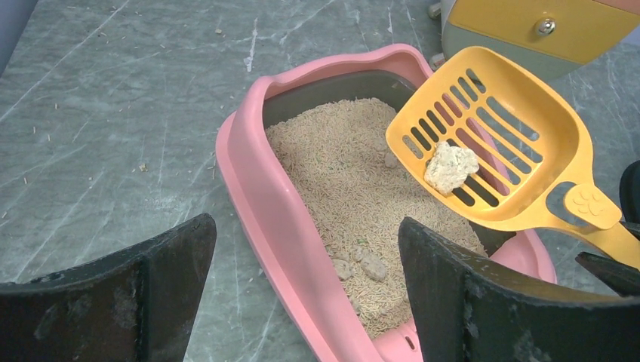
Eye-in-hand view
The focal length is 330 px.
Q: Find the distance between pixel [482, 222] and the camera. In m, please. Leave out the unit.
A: 0.205
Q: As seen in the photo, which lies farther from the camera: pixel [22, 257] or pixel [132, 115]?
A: pixel [132, 115]
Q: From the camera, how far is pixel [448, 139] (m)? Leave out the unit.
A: 0.238
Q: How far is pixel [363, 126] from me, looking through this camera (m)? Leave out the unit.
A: 0.430
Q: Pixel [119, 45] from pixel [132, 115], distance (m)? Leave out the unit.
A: 0.111
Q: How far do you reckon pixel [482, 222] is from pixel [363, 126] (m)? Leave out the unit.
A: 0.251
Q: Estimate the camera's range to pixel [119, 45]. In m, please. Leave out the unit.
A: 0.422
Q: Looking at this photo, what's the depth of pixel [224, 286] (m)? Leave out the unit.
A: 0.337
